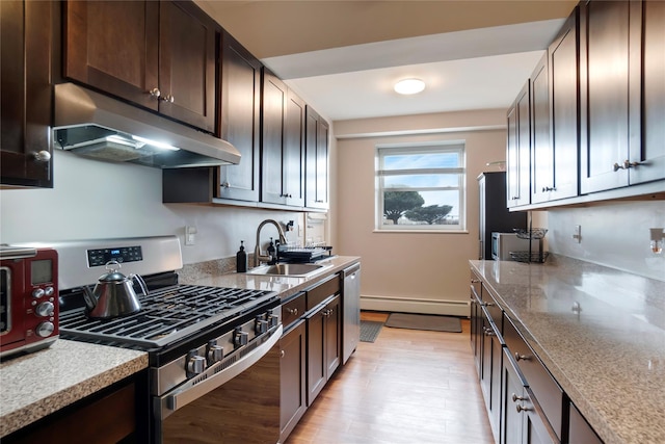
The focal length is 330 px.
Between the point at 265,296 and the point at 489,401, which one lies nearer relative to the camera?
the point at 265,296

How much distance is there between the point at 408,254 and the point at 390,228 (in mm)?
477

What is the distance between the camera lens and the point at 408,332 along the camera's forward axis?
12.6 ft

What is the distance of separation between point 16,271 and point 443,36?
7.18ft

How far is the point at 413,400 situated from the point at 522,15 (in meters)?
2.49

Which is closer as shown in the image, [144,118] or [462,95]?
[144,118]

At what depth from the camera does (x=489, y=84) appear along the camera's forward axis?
3.34 metres

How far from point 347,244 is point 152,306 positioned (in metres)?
3.67

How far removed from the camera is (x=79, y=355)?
0.86m

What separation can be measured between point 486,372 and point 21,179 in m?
2.40

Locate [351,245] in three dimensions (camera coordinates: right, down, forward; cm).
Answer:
(28, 35, 486)

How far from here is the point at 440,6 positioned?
75.3 inches

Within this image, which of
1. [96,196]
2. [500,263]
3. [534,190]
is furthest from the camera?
[500,263]

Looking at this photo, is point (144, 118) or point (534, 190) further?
point (534, 190)

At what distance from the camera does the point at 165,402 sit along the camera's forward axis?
0.90 meters

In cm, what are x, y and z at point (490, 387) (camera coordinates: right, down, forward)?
(90, 94, 190)

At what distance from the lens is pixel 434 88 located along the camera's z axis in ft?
11.4

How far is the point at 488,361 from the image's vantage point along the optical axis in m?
2.01

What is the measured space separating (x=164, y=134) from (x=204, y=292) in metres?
0.75

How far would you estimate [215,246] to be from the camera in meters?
2.25

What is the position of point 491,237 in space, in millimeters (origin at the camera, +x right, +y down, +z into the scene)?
(1680, 164, 3510)

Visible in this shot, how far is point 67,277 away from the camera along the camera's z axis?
1.27 meters

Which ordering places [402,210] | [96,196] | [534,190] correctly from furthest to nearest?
[402,210], [534,190], [96,196]
